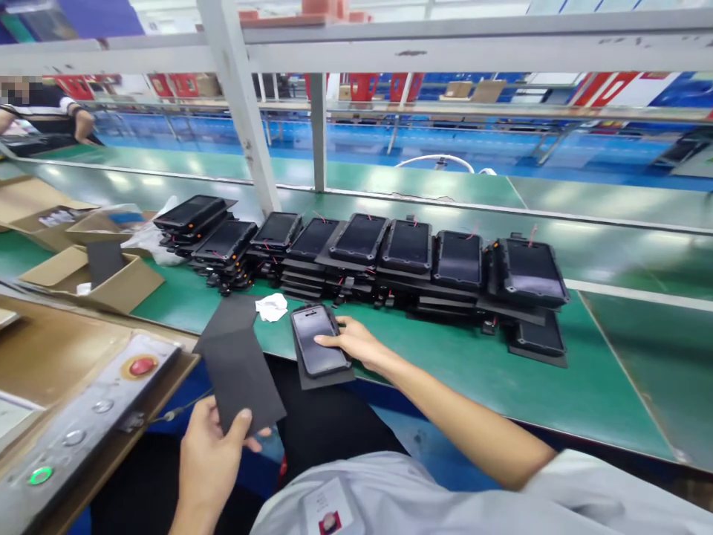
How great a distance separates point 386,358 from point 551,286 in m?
0.294

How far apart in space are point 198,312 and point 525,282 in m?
0.647

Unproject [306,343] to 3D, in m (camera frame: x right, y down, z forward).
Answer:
(-0.097, 0.192, 0.442)

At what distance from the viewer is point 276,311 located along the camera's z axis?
51.6 cm

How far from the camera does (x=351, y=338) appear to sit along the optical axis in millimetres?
400

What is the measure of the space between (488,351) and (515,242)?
0.292 m

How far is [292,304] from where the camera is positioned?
1.770ft

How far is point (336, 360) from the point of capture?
0.417 metres

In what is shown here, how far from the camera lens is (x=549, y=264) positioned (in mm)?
455

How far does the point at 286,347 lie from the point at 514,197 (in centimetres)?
504.7

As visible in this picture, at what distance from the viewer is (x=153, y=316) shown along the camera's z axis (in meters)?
0.489

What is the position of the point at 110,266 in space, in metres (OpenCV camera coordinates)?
(-0.592, -0.001, 0.465)

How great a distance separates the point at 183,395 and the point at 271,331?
0.257 meters

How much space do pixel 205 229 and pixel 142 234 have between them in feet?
0.561

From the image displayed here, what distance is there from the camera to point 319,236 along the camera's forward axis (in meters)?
0.503

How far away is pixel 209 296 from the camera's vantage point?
535 millimetres

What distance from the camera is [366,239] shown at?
452 mm

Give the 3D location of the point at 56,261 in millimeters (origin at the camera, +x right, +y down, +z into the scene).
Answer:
(-716, -17, 437)
